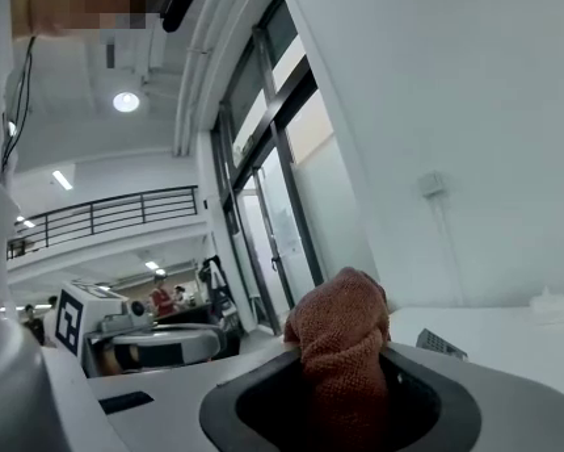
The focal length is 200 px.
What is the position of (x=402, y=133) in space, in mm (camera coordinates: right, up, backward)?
(467, 396, -681)

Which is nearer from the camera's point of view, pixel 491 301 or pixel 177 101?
pixel 491 301

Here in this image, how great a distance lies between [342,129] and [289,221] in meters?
1.32

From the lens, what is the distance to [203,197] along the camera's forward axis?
443.8 centimetres

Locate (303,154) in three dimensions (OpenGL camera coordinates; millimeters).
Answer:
(189, 696, -1896)

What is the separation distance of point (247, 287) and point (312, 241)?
2.58 metres

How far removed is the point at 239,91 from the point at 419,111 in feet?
12.61

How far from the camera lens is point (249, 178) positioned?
312.1cm

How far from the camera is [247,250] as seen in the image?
3451 mm

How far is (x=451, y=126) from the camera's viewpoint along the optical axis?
1.632 ft

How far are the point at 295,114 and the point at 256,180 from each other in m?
1.07

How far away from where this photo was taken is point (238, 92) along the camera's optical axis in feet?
11.81

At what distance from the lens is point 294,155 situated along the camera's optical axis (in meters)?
2.05

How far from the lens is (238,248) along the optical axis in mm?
4121

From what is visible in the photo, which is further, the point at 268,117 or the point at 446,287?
the point at 268,117

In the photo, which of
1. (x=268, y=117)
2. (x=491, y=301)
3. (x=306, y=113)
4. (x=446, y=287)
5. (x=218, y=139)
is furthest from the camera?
(x=218, y=139)

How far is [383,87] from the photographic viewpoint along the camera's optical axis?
71.9 cm

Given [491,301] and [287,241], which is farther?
[287,241]

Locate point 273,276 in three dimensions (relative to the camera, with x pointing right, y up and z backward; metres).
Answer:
(-0.144, -0.755, -2.994)

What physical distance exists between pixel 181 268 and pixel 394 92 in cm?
489.1

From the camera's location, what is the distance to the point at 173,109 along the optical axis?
441.3 cm

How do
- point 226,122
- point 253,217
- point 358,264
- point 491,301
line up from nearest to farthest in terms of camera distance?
point 491,301
point 358,264
point 253,217
point 226,122

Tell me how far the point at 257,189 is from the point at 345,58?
1998mm
